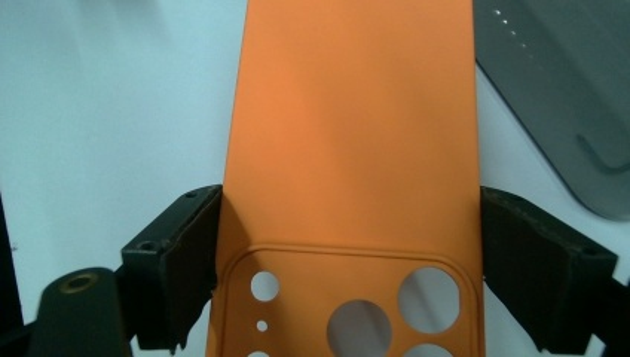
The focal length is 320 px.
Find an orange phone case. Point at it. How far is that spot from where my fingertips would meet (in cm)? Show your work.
Where the fingertips would meet: at (340, 197), depth ~ 11.2 cm
Orange phone case: at (351, 207), depth ~ 8.1 cm
Forward = object depth - fingertip depth = 8.1 - 11.2 = -3.1 cm
Right of the fingertips ~ 0.0 cm
Down from the fingertips ~ 0.1 cm
Distance = sqrt(forward**2 + right**2 + down**2) = sqrt((-3.1)**2 + 0.0**2 + 0.1**2) = 3.1 cm
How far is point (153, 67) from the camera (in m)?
0.169
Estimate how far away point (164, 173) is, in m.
0.153
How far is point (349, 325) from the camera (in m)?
0.130
